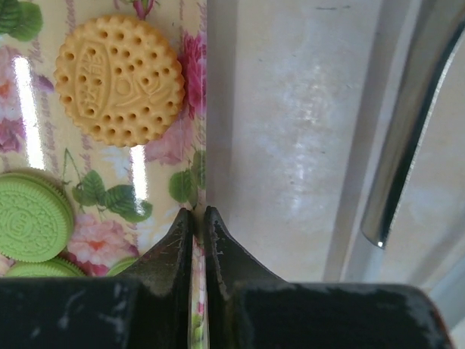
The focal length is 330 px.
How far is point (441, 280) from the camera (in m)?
0.167
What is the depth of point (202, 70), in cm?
12.3
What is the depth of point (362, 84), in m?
0.131
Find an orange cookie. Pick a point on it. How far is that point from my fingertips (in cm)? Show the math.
Where the fingertips would meet: at (201, 214), depth ≈ 14.9 cm
Orange cookie: at (119, 79), depth ≈ 12.1 cm
Ahead = object depth - fingertip depth = 12.1 - 14.9 = -2.8 cm
Right of the fingertips ≈ -3.0 cm
Down from the fingertips ≈ -5.4 cm
Distance = √(ahead² + right² + down²) = √((-2.8)² + (-3.0)² + (-5.4)²) = 6.8 cm
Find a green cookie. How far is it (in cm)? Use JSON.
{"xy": [21, 212], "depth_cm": 14.8}
